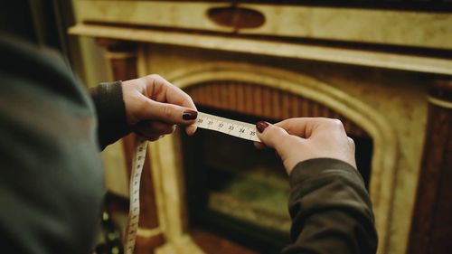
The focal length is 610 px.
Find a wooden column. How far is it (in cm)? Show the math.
Position in the image: (147, 192)
Edge pixels: (117, 40), (153, 251)
Size in the image = √((153 - 117)² + (251 - 40)²) = 214 px
Actual size ≈ 74.4 cm
Distance = focal length × actual size / size in the image = 610 × 74.4 / 214 = 212.1 cm
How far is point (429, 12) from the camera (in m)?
1.35
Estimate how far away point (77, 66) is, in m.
2.29
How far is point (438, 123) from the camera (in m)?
1.41
